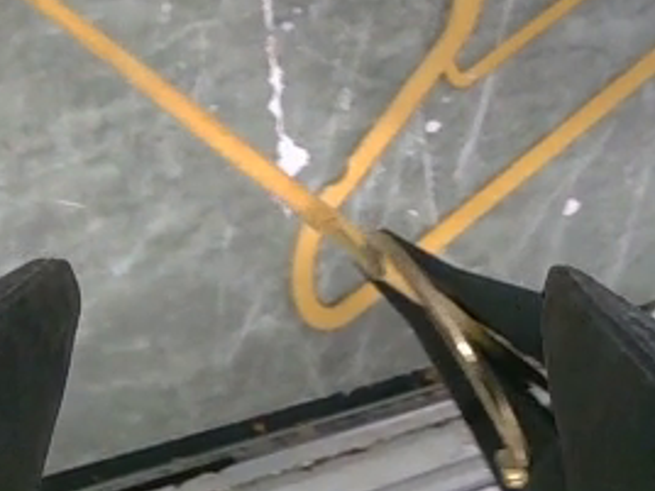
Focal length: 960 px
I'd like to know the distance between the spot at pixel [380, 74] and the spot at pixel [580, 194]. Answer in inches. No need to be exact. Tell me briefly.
roughly 6 inches
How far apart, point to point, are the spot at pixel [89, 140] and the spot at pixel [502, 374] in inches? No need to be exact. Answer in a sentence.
That's roughly 9 inches.
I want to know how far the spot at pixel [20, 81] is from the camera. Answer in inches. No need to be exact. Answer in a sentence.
The spot at pixel [20, 81] sits about 16 inches away.
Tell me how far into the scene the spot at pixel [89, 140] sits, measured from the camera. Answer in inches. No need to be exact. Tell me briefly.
17 inches, roughly.
